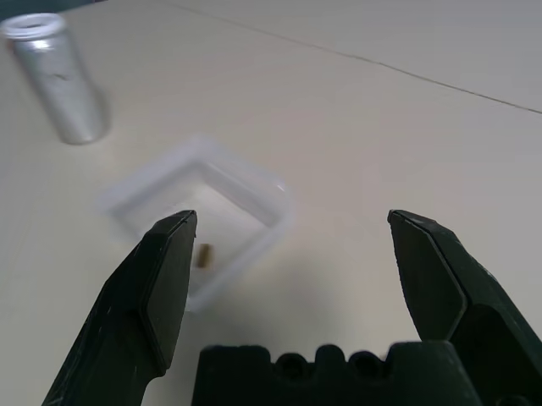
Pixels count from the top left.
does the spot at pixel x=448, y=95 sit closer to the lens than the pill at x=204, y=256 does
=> Nope.
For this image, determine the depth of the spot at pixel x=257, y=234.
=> 26.7 cm.
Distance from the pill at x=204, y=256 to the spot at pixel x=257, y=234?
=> 4.5 cm.
